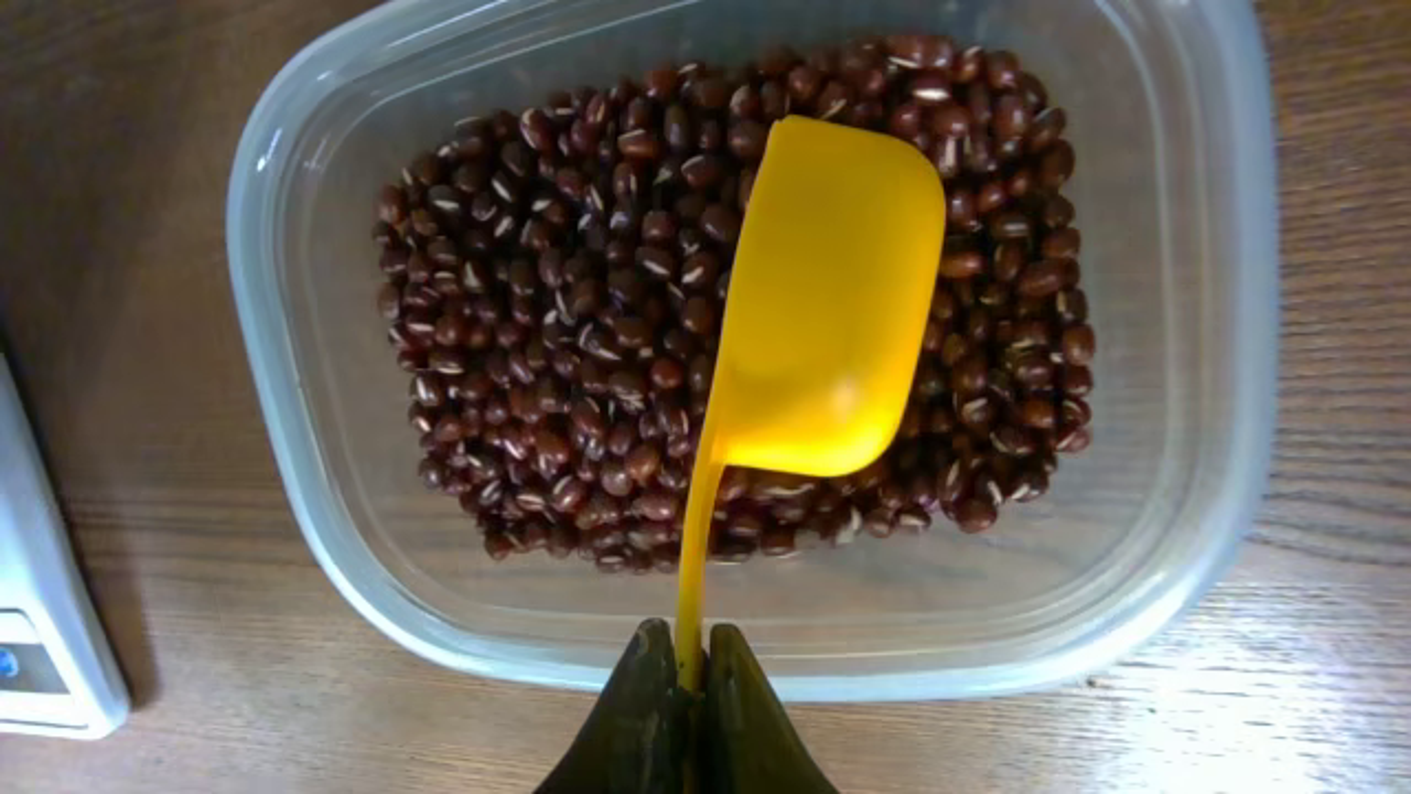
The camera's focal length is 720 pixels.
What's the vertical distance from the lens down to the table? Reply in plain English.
The camera is 17.6 cm above the table.
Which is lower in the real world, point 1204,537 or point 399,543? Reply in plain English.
Of point 1204,537 and point 399,543, point 399,543 is lower.
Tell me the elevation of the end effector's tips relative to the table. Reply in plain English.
To bring its tips level with the table, the hand must descend 9.5 cm.
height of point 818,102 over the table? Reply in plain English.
Measured up from the table, point 818,102 is at 4.2 cm.
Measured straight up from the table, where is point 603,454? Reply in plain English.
Point 603,454 is 5.1 cm above the table.
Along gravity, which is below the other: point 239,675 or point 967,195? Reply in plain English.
Of point 239,675 and point 967,195, point 239,675 is lower.
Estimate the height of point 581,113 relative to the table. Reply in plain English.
Measured up from the table, point 581,113 is at 4.8 cm.
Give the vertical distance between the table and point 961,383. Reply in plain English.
Measured up from the table, point 961,383 is at 4.4 cm.
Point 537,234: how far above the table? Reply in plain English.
Point 537,234 is 5.1 cm above the table.
